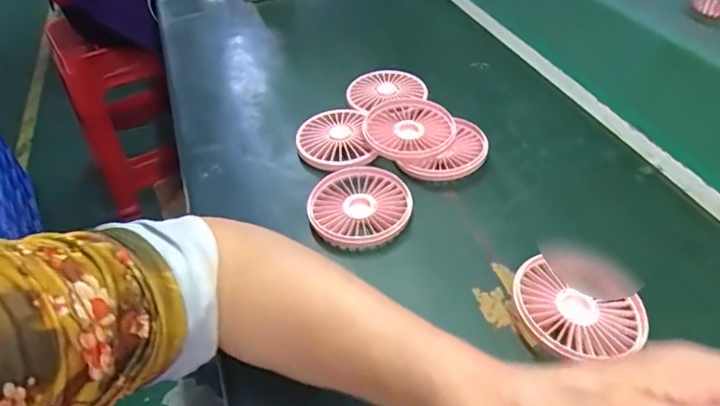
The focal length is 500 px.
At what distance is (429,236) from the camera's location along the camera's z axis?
0.42 m

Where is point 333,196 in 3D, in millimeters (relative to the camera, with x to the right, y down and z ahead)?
(-24, -6, 447)

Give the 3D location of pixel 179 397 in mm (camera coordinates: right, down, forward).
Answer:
(-373, 401, 1031)

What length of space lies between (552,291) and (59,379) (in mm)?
302

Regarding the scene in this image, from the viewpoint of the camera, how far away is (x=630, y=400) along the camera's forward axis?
17.5 centimetres

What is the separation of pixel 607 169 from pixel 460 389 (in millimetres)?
338

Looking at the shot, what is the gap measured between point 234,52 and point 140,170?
0.81 m

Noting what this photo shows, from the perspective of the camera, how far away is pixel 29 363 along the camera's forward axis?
0.19 m

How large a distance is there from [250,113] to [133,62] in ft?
2.05

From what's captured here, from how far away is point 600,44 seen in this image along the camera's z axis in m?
0.84

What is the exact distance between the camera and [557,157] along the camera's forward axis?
484 millimetres

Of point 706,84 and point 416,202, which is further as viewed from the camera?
point 706,84

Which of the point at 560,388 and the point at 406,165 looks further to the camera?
the point at 406,165

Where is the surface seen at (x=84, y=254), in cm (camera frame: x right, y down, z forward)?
(-12.7, 2.4, 23.0)

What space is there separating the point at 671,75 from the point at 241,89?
0.64 metres

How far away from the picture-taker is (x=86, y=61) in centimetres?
103.7

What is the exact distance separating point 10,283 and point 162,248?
0.250ft

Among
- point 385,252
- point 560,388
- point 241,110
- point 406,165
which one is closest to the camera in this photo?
point 560,388

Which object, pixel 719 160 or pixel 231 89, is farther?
pixel 719 160

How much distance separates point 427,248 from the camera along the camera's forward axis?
1.358 feet

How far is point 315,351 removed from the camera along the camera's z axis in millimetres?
265

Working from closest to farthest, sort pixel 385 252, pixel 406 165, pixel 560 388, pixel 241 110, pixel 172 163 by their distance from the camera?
1. pixel 560 388
2. pixel 385 252
3. pixel 406 165
4. pixel 241 110
5. pixel 172 163

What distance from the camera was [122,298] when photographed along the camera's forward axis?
0.23 meters
